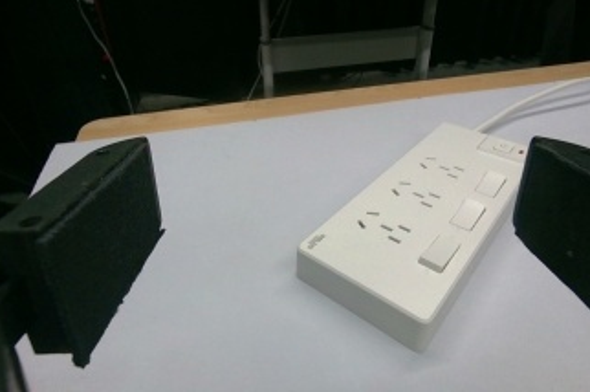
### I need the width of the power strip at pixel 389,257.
8.8 cm

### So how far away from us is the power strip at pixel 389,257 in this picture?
23.6 cm

